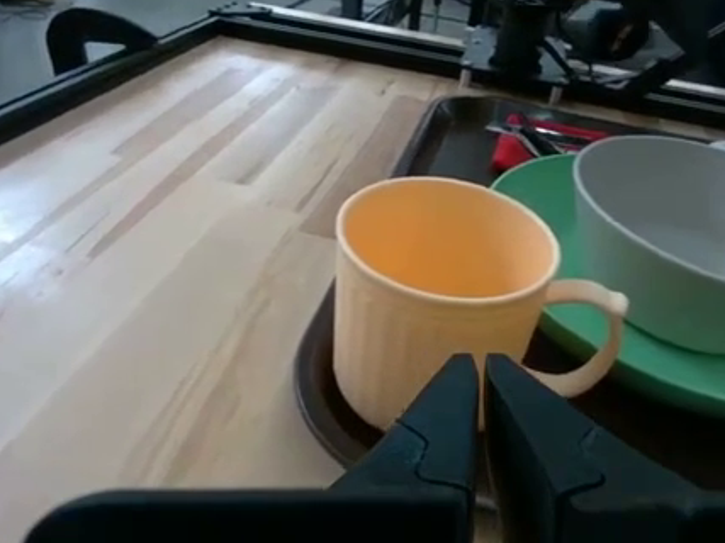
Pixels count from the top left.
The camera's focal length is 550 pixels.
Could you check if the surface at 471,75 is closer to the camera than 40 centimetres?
no

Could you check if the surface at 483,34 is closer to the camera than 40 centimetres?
no

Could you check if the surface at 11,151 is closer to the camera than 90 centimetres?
yes

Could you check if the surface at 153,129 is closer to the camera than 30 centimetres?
no

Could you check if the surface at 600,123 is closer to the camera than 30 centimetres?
no

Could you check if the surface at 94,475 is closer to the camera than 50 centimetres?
yes

